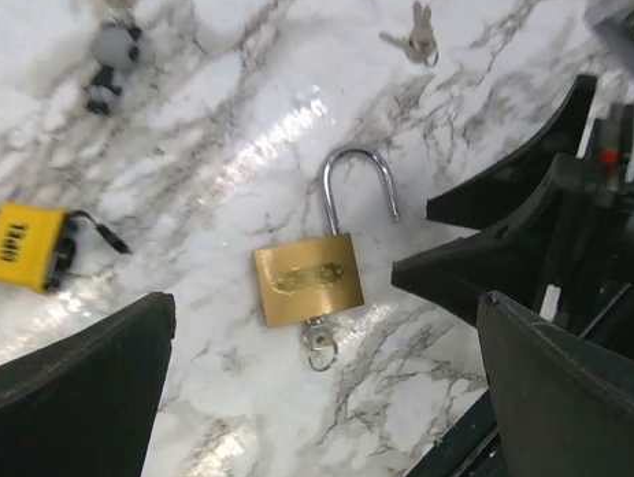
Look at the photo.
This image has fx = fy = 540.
How much more distant from the viewpoint is point (501, 114) than point (108, 332)? Use inches. Digits only.

11.8

How much more distant from the viewpoint is point (77, 174) than point (629, 119)? Use inches. Digits only.

4.6

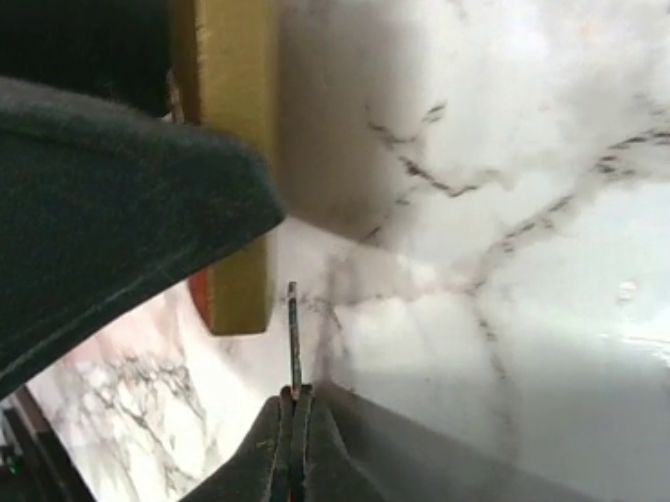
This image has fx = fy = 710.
How much more distant from the viewpoint is point (282, 103) than point (259, 288)? Use inches. Digits only.

1.9

How much more distant from the viewpoint is point (376, 148) than point (172, 186)? Use inches. Digits only.

1.4

